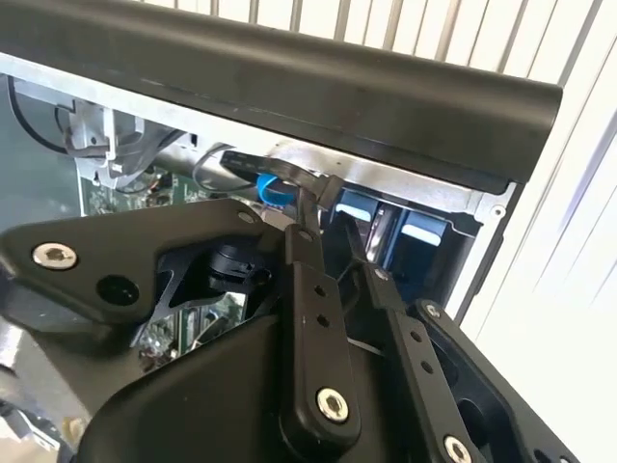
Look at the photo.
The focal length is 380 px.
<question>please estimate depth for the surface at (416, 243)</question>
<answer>325 millimetres, roughly.</answer>
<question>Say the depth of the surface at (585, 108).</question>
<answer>The depth is 260 millimetres.</answer>
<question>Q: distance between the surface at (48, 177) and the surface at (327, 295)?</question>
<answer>Best guess: 437 millimetres.</answer>
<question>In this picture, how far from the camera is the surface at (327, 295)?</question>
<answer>Approximately 92 millimetres.</answer>
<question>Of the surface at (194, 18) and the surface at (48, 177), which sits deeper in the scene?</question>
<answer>Farther: the surface at (48, 177)</answer>
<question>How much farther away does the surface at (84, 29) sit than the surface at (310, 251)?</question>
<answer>The surface at (84, 29) is 63 millimetres farther back.</answer>
